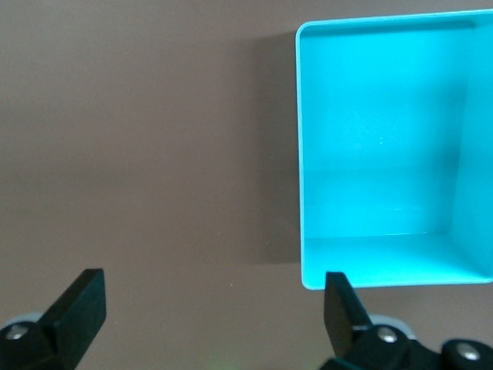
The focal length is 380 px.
The along-axis distance from the fingertips to the bin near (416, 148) works out to 35 cm.
The gripper is lined up with the bin once it moves 25 cm right and 1 cm up.
